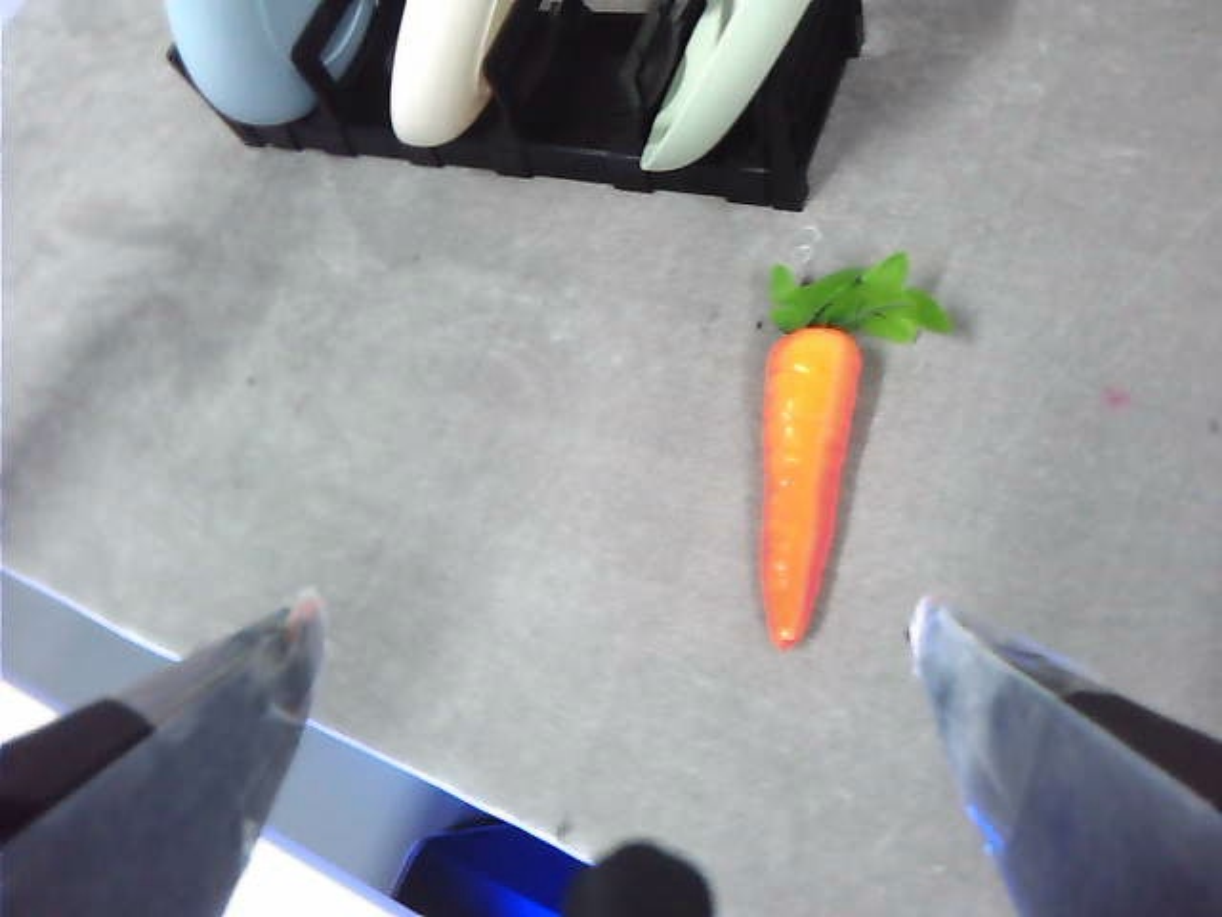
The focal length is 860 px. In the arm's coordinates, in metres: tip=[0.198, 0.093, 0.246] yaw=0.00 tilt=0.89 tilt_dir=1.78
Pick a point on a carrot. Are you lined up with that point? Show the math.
Carrot: at (816, 358)
Where the gripper would land if it went straight down: (773, 802)
Offset right in the picture ≈ 0.036 m
Offset up in the picture ≈ 0.173 m
Picture right, in the arm's axes = (cos(yaw), sin(yaw)) = (cos(0.00), sin(0.00)) = (1.000, 0.000)
Picture up, in the arm's axes = (-sin(yaw), cos(yaw)) = (0.000, 1.000)
Move = offset right × picture right + offset up × picture up = 0.036 × (1.000, 0.000) + 0.173 × (0.000, 1.000) = (0.036, 0.173) m
Target = tip + move = (0.198, 0.093) + (0.036, 0.173) = (0.234, 0.266) m
Distance to move = √(0.036² + 0.173²) = 0.177 m
Lined up (within 0.02 m)? 0.177 ≥ 0.02, so no
